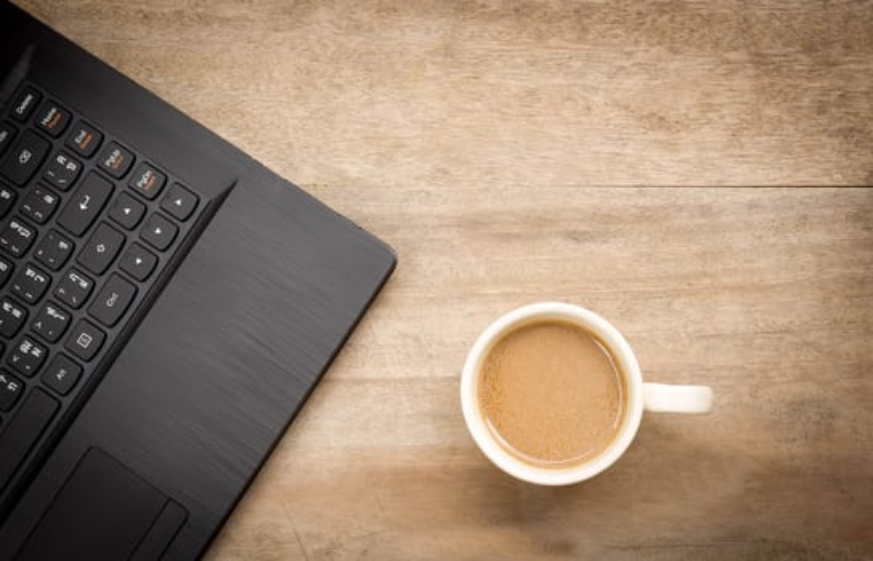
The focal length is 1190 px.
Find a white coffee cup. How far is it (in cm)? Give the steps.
Location: (625, 366)
Edges: (461, 388), (711, 401)
Span in pixels = √((711 − 461)² + (401 − 388)²) = 250 px
Physical span ≈ 11.4 cm
Depth = focal length × physical span ÷ span in pixels = 1190 × 11.4 ÷ 250 = 54.3 cm
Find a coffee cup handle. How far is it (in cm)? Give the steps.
Location: (676, 398)
Edges: (642, 396), (711, 401)
Span in pixels = √((711 − 642)² + (401 − 396)²) = 69 px
Physical span ≈ 3.2 cm
Depth = focal length × physical span ÷ span in pixels = 1190 × 3.2 ÷ 69 = 55.2 cm
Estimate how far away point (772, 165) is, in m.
0.60
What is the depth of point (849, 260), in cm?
59.2
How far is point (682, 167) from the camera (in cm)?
59.7
